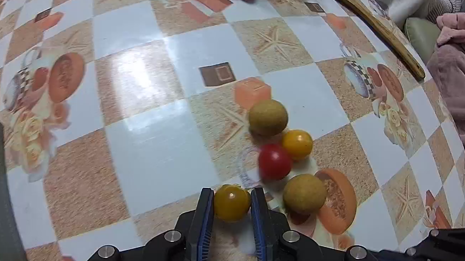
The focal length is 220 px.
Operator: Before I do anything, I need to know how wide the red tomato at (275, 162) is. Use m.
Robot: 0.022 metres.
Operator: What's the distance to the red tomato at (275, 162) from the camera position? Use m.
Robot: 0.135 metres.
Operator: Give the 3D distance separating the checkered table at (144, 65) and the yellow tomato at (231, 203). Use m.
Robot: 0.125 metres.
